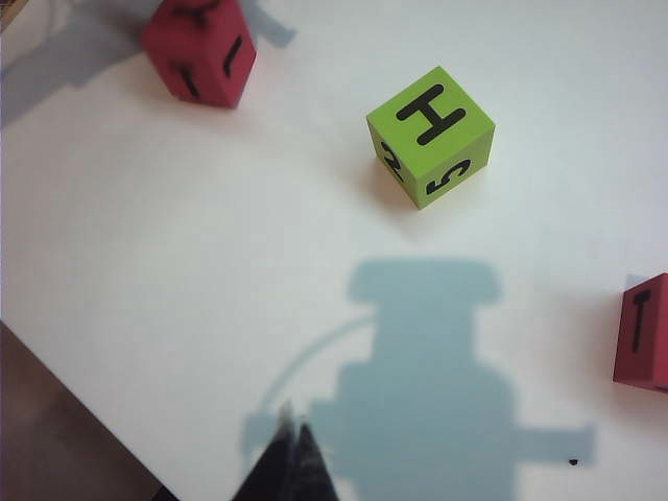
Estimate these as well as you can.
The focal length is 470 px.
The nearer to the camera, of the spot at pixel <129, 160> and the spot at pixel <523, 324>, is the spot at pixel <523, 324>.
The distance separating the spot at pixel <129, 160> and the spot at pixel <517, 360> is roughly 30.2 cm.
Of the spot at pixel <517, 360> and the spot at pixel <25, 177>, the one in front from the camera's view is the spot at pixel <517, 360>.
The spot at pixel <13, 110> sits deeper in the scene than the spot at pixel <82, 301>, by 6.2 cm.
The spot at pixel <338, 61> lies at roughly 34.6 cm from the camera.
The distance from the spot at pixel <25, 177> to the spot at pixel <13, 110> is 6.9 cm.
